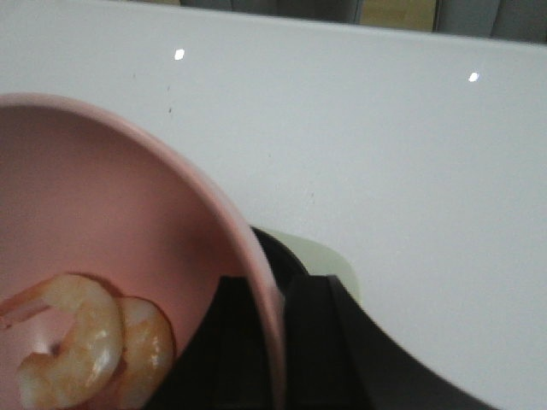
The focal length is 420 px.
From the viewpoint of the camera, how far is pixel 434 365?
0.973 feet

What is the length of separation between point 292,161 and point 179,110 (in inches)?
6.19

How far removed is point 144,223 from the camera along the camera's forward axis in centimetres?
14.6

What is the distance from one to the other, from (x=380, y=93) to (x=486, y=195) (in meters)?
0.16

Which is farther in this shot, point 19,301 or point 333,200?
point 333,200

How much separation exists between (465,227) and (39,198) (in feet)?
1.06

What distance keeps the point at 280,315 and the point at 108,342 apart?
0.08m

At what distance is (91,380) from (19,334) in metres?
0.03

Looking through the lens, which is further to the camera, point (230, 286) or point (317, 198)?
point (317, 198)

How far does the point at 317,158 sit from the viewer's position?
41.9cm

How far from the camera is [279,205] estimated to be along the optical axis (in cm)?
38.9

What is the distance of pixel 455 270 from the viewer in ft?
1.10

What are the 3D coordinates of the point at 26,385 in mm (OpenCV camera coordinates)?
(-82, 63, 141)

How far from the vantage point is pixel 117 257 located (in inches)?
6.06

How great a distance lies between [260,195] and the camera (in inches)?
15.68

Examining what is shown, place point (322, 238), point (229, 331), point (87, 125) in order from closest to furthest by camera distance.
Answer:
point (229, 331), point (87, 125), point (322, 238)

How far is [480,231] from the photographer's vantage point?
35.2 centimetres

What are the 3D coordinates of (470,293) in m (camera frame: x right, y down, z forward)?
(0.152, 0.075, 0.323)

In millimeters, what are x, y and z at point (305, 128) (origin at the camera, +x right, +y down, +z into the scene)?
(36, -71, 445)

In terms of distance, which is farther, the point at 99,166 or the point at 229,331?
the point at 99,166

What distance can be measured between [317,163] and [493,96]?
19.8 centimetres

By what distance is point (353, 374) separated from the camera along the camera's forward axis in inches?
3.00

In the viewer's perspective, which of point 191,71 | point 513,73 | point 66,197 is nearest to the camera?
point 66,197
